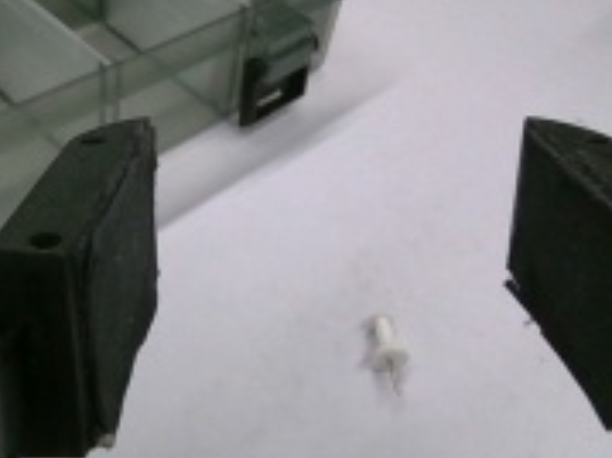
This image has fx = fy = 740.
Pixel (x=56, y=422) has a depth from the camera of 77 millimetres.
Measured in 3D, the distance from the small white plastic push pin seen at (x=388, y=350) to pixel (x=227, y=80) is 91 millimetres.
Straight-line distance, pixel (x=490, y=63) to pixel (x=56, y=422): 248 millimetres.
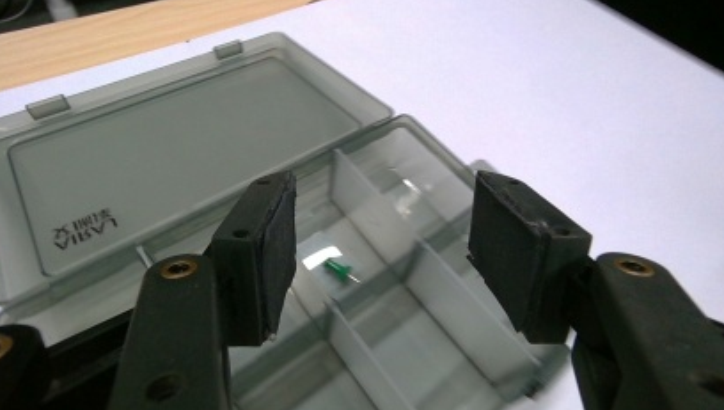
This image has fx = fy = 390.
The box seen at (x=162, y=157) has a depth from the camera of 219 millimetres.
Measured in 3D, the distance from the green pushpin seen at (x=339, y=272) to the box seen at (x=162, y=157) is 122 millimetres.
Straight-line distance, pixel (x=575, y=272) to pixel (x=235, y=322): 69 millimetres.
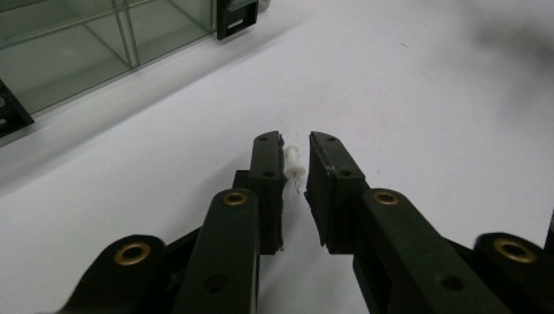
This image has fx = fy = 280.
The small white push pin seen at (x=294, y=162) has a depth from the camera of 116 millimetres.
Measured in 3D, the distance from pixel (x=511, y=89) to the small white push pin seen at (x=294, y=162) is 189 millimetres.
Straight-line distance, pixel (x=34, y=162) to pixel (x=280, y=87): 110 millimetres.
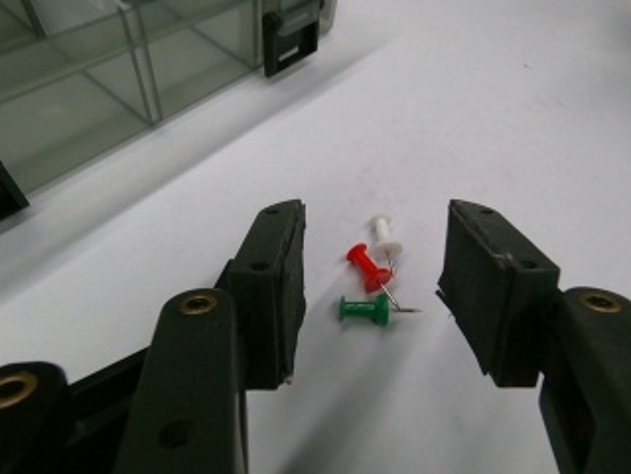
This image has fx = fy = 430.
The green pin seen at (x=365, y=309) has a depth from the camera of 118 millimetres.
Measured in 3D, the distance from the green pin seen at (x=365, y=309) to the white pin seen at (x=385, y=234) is 27 millimetres.
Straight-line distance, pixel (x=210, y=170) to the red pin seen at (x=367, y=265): 61 millimetres.
